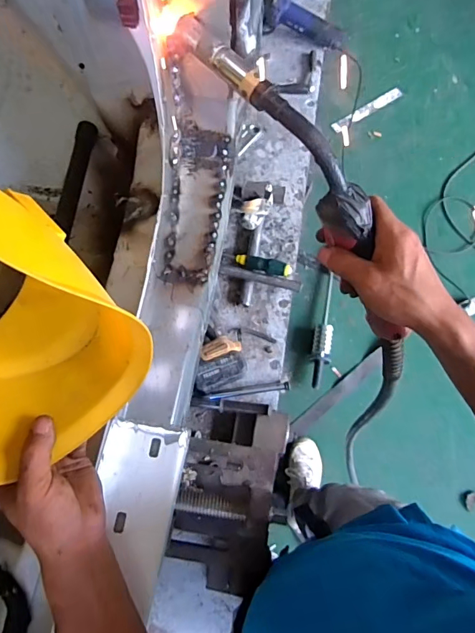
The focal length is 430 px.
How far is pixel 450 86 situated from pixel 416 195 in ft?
2.012

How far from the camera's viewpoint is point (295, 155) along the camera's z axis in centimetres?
113.0

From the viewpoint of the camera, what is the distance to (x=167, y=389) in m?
0.491

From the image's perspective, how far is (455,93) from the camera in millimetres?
1887

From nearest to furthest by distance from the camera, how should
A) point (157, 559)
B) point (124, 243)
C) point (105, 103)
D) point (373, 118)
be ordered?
point (157, 559)
point (124, 243)
point (105, 103)
point (373, 118)

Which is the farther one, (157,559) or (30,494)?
(157,559)

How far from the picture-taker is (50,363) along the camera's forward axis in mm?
414

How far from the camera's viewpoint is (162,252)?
0.514 meters

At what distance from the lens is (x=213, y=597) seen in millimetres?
834

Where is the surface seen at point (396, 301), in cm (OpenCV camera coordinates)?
(13.8, -1.3, 37.3)

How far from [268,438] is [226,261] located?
1.377 feet

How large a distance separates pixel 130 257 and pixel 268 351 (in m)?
0.505

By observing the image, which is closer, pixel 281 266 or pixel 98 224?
pixel 98 224

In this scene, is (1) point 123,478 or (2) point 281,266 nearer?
(1) point 123,478

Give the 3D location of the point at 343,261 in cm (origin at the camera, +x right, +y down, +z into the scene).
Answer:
(9.8, -5.0, 39.7)

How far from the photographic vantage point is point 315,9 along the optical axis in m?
1.284

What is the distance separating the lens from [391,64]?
195.7 cm

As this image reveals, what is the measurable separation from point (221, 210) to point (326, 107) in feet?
5.065

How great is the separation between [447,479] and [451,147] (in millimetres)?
1338

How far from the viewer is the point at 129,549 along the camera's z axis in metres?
0.439

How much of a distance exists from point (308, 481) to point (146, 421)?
0.981 m

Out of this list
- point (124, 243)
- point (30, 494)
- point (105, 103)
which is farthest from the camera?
point (105, 103)

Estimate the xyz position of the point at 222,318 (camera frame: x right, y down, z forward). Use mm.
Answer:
(-34, 5, 988)
